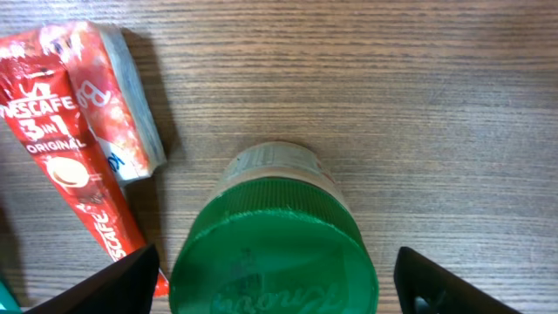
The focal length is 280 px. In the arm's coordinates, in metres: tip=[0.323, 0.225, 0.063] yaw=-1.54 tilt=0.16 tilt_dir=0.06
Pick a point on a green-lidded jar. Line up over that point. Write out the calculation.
Green-lidded jar: pixel (274, 258)
Spot straight below the gripper: (275, 260)
Error right in the picture ≈ -0.001 m
Error up in the picture ≈ 0.009 m
Picture right, in the arm's axes = (cos(yaw), sin(yaw)) = (cos(-1.54), sin(-1.54)) = (0.031, -1.000)
Picture up, in the arm's axes = (-sin(yaw), cos(yaw)) = (1.000, 0.031)
Move = error right · picture right + error up · picture up = -0.001 · (0.031, -1.000) + 0.009 · (1.000, 0.031) = (0.009, 0.001) m
Target = tip + move = (0.323, 0.225) + (0.009, 0.001) = (0.332, 0.226) m
Length of the move = √(0.009² + 0.001²) = 0.009 m
Already lined up (within 0.02 m)? 0.009 < 0.02, so yes
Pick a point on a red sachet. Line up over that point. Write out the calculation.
Red sachet: pixel (41, 113)
Spot straight below the gripper: (275, 260)
Error right in the picture ≈ -0.097 m
Error up in the picture ≈ 0.045 m
Picture right, in the arm's axes = (cos(yaw), sin(yaw)) = (cos(-1.54), sin(-1.54)) = (0.031, -1.000)
Picture up, in the arm's axes = (-sin(yaw), cos(yaw)) = (1.000, 0.031)
Move = error right · picture right + error up · picture up = -0.097 · (0.031, -1.000) + 0.045 · (1.000, 0.031) = (0.042, 0.098) m
Target = tip + move = (0.323, 0.225) + (0.042, 0.098) = (0.365, 0.323) m
Length of the move = √(0.042² + 0.098²) = 0.107 m
Already lined up (within 0.02 m)? 0.107 ≥ 0.02, so no
